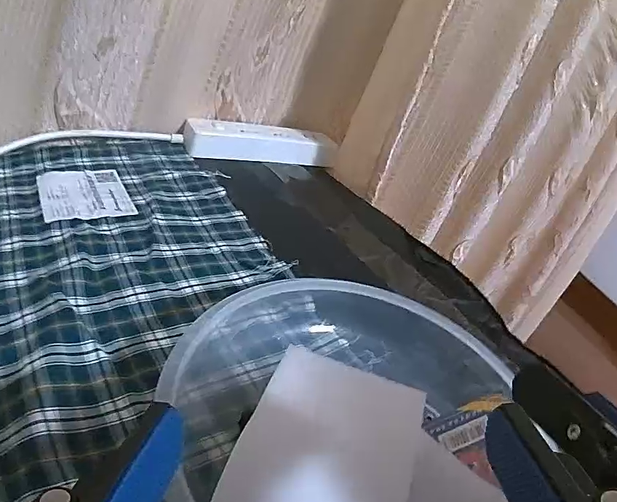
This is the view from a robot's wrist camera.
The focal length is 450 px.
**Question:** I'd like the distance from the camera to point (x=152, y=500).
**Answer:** 0.084 m

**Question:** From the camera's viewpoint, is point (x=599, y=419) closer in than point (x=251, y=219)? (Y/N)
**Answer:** Y

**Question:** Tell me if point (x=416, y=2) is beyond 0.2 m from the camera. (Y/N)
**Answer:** Y

